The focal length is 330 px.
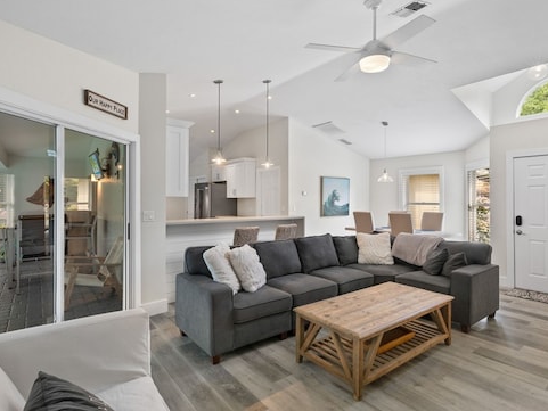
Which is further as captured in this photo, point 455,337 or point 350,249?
point 350,249

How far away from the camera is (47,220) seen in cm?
286

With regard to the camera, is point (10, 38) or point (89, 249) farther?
point (89, 249)

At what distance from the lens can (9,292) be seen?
2.66 meters

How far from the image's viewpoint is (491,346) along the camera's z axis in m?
2.86

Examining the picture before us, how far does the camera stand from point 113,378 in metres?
1.63

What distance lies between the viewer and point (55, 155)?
2884 millimetres

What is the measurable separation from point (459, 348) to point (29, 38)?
14.3 ft

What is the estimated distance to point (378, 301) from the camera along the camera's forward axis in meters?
2.77

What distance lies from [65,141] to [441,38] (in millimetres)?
3936

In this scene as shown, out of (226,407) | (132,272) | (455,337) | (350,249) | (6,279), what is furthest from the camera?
(350,249)

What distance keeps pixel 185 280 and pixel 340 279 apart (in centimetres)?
164

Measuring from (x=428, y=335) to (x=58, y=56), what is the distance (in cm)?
403

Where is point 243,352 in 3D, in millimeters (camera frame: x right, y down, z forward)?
(-259, 1271, 2877)

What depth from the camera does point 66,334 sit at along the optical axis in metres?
1.58

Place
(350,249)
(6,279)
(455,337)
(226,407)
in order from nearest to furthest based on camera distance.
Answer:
(226,407) → (6,279) → (455,337) → (350,249)

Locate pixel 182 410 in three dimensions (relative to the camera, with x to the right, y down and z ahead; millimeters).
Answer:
(-568, 1288, 2116)

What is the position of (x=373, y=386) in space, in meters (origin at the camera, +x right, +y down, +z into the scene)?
(0.71, 1.28, 2.31)

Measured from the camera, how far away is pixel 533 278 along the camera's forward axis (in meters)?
4.49

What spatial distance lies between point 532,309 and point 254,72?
177 inches

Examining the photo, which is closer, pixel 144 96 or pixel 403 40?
pixel 403 40

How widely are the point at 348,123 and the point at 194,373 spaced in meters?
5.33

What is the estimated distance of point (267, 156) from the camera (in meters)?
7.25
